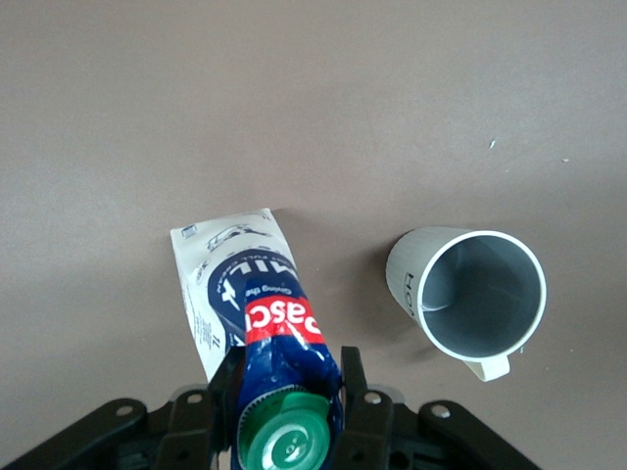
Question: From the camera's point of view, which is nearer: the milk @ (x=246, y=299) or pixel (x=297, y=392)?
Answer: Pixel (x=297, y=392)

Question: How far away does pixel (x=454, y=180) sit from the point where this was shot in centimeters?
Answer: 32 cm

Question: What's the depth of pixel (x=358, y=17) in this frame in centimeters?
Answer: 31 cm

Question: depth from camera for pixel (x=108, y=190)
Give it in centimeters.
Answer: 31 cm

